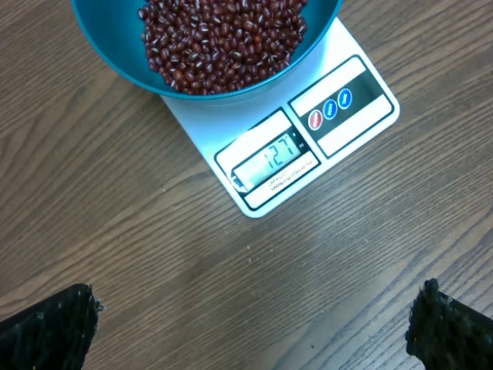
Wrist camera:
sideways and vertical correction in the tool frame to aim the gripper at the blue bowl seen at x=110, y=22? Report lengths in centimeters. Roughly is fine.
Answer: 10 centimeters to the left, 7 centimeters up
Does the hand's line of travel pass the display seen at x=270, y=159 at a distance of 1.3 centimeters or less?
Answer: no
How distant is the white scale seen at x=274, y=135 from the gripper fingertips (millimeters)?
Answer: 187 millimeters
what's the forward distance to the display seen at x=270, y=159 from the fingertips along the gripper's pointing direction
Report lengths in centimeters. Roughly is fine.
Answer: 18 centimeters
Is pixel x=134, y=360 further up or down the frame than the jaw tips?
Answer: down
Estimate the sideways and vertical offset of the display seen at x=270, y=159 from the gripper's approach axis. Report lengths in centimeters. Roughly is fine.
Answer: 1 centimeter to the right, 3 centimeters down
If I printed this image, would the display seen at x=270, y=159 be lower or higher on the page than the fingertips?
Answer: higher
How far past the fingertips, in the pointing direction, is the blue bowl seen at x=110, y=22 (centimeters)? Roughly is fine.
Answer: 18 centimeters
